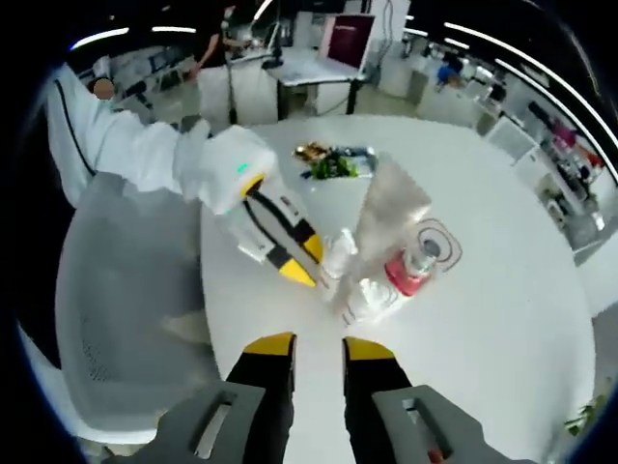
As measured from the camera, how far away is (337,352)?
22.5cm

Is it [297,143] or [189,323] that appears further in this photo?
[297,143]

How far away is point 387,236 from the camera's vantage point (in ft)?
0.528

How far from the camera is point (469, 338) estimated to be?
9.07 inches

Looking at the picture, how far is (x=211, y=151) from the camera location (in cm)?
16.2

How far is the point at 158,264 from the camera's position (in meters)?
0.255

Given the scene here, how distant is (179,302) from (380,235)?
0.931ft

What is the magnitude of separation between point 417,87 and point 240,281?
3547mm

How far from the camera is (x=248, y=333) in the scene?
229mm

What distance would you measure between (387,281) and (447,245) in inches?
2.21

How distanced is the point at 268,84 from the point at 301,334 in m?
1.841

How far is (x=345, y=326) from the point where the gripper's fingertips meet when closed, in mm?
126

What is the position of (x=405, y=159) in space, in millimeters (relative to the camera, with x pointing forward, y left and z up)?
(450, -207, 203)

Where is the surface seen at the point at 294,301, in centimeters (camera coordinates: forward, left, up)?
(25.8, 3.6, -7.7)

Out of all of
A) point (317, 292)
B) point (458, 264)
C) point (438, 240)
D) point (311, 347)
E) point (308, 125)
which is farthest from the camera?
point (308, 125)

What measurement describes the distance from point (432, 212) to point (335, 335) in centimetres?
29.5

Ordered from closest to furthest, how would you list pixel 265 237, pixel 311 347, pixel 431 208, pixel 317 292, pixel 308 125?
1. pixel 265 237
2. pixel 311 347
3. pixel 317 292
4. pixel 431 208
5. pixel 308 125

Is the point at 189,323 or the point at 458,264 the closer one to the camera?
the point at 189,323

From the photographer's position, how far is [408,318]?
250 millimetres

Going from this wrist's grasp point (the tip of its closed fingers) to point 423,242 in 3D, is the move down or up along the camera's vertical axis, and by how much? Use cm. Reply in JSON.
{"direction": "up", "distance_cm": 5.5}

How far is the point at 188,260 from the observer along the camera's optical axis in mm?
284

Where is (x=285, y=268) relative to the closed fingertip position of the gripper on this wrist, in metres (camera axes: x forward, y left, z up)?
(0.089, 0.050, 0.027)

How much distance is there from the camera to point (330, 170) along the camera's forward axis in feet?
1.301

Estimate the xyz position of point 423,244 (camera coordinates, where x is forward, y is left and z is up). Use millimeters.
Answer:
(126, -69, -2)

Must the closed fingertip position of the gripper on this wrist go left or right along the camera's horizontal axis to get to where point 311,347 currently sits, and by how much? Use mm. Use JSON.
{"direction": "left", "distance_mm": 24}

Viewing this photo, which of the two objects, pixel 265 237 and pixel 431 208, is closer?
pixel 265 237

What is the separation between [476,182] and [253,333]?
0.643 metres
